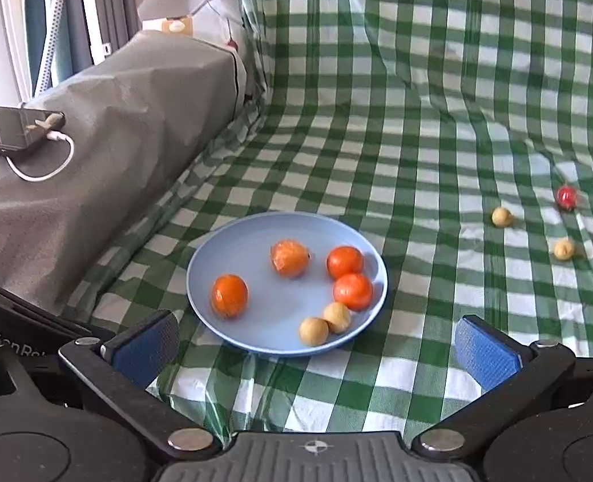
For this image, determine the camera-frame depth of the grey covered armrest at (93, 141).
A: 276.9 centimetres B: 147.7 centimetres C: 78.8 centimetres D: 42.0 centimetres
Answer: D
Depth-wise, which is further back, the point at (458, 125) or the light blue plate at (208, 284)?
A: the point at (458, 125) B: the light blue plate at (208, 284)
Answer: A
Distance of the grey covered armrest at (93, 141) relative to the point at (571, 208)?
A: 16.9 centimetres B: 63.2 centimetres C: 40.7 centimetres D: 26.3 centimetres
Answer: B
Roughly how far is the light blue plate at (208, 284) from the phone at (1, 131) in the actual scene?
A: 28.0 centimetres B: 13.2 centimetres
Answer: A
